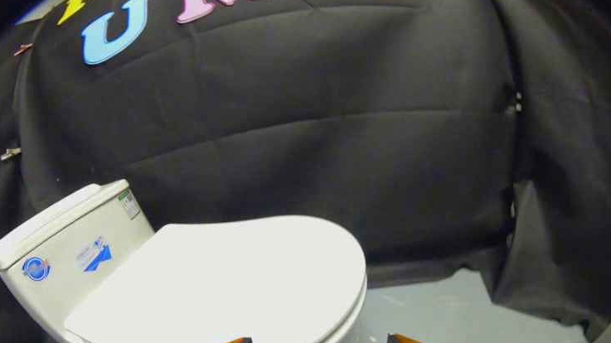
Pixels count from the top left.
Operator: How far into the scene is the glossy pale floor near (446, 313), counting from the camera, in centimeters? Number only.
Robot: 61.9
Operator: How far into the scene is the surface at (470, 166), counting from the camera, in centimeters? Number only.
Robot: 70.7
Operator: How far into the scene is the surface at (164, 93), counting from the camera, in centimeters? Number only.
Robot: 69.6
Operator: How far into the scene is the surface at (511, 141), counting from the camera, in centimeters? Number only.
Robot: 66.8
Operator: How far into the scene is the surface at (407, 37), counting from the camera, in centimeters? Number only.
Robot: 62.0
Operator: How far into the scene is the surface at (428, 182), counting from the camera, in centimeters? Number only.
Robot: 73.0
